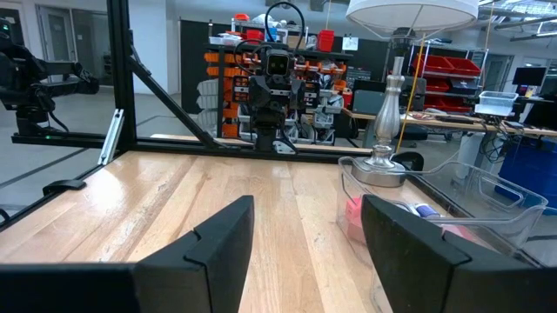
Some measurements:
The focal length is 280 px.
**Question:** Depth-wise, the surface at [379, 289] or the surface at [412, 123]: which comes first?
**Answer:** the surface at [379, 289]

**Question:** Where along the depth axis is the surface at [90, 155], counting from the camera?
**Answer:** 74.7 cm

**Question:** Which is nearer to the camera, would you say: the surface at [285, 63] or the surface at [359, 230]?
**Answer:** the surface at [359, 230]

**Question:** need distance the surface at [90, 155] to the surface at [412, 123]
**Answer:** 211.2 cm

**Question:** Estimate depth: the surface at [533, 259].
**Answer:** 39.0 cm

